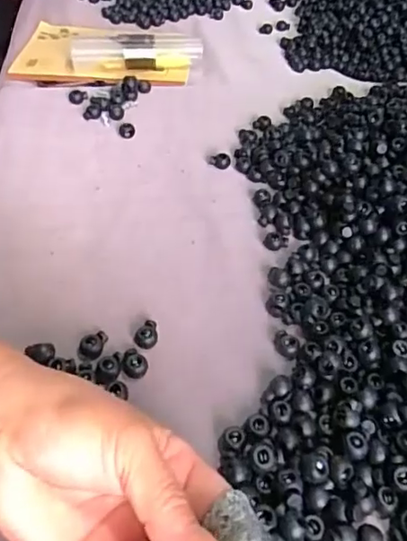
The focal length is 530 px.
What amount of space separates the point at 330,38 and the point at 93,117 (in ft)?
1.180

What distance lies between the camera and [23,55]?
0.648 metres

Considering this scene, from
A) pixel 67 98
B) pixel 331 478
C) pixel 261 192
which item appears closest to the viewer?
pixel 331 478

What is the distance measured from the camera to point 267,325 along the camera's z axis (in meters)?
0.396

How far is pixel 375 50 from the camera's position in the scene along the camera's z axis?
26.78 inches

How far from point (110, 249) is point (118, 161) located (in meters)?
0.113

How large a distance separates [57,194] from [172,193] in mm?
102

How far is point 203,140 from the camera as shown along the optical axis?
536mm

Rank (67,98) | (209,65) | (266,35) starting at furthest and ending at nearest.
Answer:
1. (266,35)
2. (209,65)
3. (67,98)

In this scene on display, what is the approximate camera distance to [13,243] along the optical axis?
0.434m

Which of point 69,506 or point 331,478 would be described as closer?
point 69,506

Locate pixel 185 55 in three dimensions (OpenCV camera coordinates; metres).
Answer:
(-0.022, -0.261, 0.622)

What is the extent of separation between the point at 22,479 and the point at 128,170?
1.047 feet

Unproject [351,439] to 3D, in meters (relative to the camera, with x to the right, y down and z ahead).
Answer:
(0.088, 0.099, 0.325)

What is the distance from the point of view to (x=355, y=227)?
42.3 centimetres

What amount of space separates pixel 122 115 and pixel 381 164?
10.86 inches

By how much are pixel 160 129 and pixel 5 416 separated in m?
0.374

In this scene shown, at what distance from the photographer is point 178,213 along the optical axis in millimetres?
468

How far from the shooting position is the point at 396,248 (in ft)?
1.352

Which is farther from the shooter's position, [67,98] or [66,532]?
[67,98]

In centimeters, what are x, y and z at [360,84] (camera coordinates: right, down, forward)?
(19.6, -23.1, 63.5)

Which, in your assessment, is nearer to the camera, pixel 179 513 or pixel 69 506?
pixel 179 513

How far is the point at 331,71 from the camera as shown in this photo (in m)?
0.661
